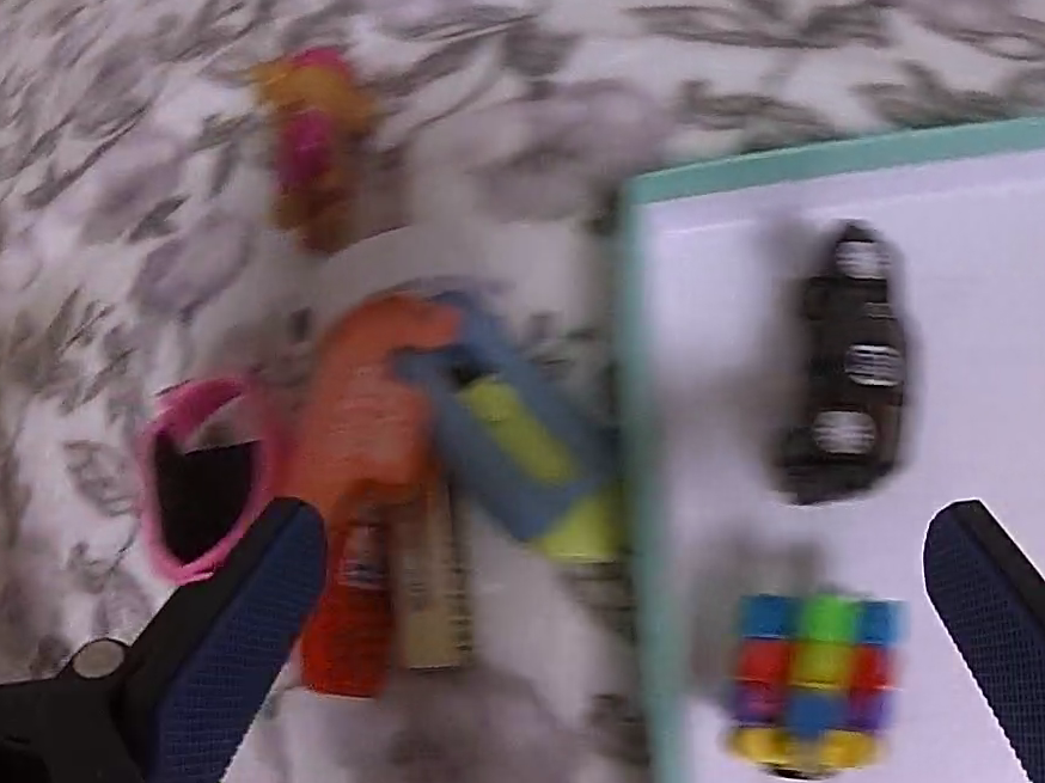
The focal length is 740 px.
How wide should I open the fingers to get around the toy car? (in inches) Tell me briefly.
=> Best guess: 1.1 inches.
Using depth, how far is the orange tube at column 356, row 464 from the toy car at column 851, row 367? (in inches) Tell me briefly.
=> 4.7 inches or so.
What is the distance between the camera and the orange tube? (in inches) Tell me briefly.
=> Estimated at 6.5 inches.
